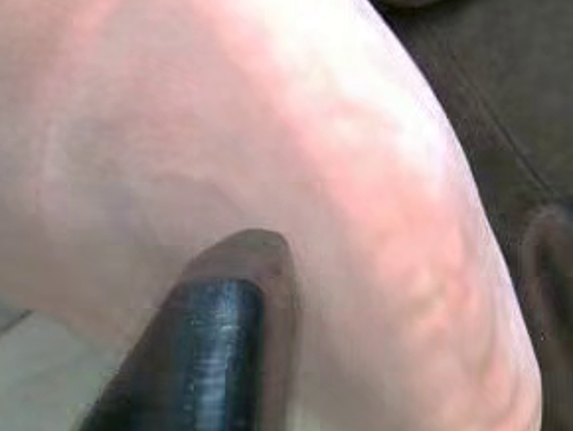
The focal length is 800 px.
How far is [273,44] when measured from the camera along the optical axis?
0.121 m

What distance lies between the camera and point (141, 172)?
0.450 feet

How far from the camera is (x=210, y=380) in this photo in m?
0.065

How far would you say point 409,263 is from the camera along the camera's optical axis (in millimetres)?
116

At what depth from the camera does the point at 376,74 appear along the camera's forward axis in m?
0.123

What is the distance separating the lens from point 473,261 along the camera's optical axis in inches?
5.02

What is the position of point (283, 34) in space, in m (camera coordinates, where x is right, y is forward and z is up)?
(0.000, 0.122, 0.027)

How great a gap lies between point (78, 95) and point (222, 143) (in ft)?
0.102

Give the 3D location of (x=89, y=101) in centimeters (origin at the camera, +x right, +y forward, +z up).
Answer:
(-3.4, 13.9, 1.9)

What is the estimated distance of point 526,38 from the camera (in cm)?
41.9

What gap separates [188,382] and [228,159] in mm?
65

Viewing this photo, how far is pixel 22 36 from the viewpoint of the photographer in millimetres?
141

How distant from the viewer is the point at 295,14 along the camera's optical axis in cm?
12.3

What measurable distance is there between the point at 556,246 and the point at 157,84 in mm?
68

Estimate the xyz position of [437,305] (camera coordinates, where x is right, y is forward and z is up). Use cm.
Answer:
(2.3, 11.8, -1.3)

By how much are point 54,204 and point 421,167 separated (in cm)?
7.6
